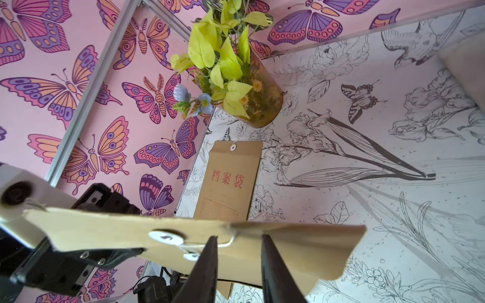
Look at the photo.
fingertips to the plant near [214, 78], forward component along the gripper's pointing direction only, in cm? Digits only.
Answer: 26.3
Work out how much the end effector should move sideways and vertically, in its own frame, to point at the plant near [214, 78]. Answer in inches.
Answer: 1.8 to the left, then 2.2 up
